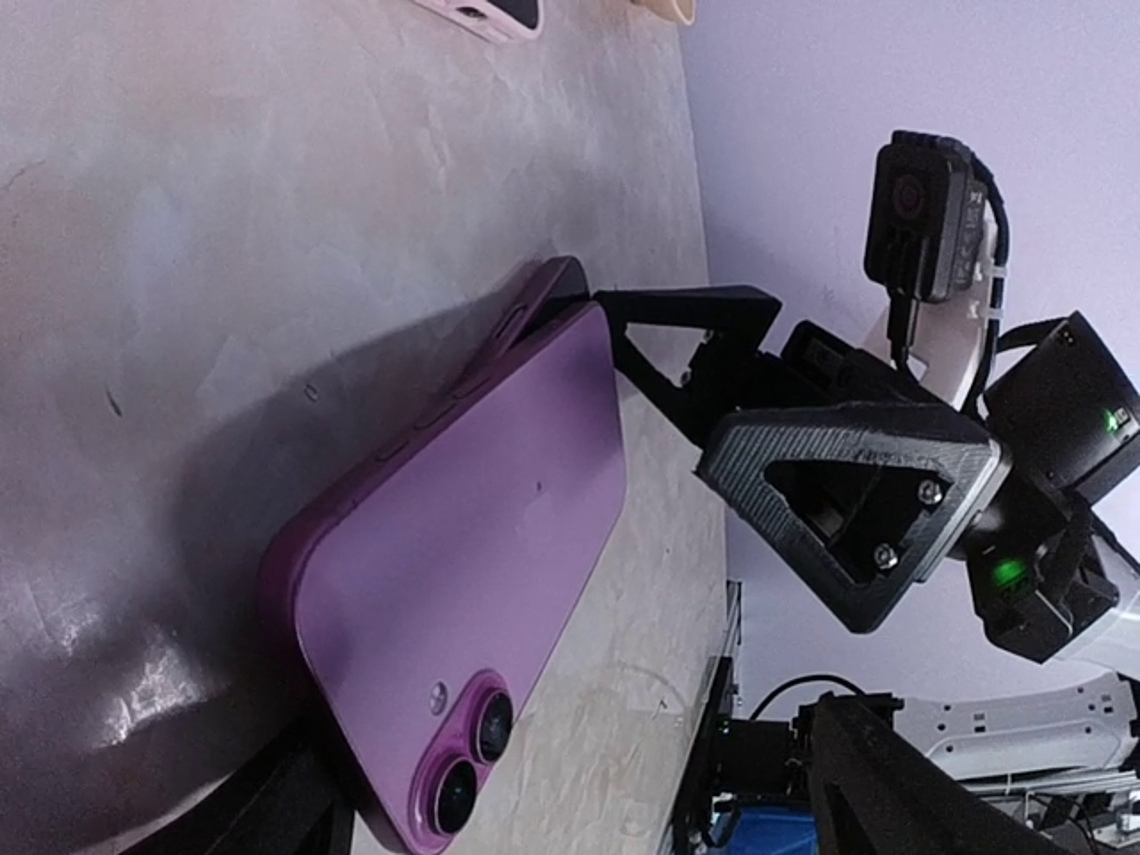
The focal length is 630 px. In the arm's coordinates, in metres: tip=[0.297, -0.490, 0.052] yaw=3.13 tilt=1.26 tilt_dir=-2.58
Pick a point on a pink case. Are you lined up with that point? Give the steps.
Pink case: at (437, 570)
Where the gripper would land, going straight down: (450, 719)
Gap right in the image ~ -0.002 m
Gap up in the image ~ 0.028 m
Image right, in the arm's axes = (cos(yaw), sin(yaw)) = (cos(3.13), sin(3.13)) = (-1.000, 0.012)
Image up, in the arm's axes = (-sin(yaw), cos(yaw)) = (-0.012, -1.000)
Move = gap right * image right + gap up * image up = -0.002 * (-1.000, 0.012) + 0.028 * (-0.012, -1.000) = (0.002, -0.028) m
Goal = tip + move = (0.297, -0.490) + (0.002, -0.028) = (0.299, -0.518) m
Length of the move = sqrt(0.002**2 + (-0.028)**2) = 0.028 m
Lined up (within 0.02 m)? 0.028 >= 0.02, so no
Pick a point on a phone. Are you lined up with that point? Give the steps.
Phone: at (504, 25)
Where the gripper would land, going straight down: (450, 719)
Gap right in the image ~ 0.027 m
Gap up in the image ~ 0.161 m
Image right, in the arm's axes = (cos(yaw), sin(yaw)) = (cos(3.13), sin(3.13)) = (-1.000, 0.012)
Image up, in the arm's axes = (-sin(yaw), cos(yaw)) = (-0.012, -1.000)
Move = gap right * image right + gap up * image up = 0.027 * (-1.000, 0.012) + 0.161 * (-0.012, -1.000) = (-0.029, -0.161) m
Goal = tip + move = (0.297, -0.490) + (-0.029, -0.161) = (0.268, -0.651) m
Length of the move = sqrt((-0.029)**2 + (-0.161)**2) = 0.164 m
Lined up (within 0.02 m)? 0.164 >= 0.02, so no
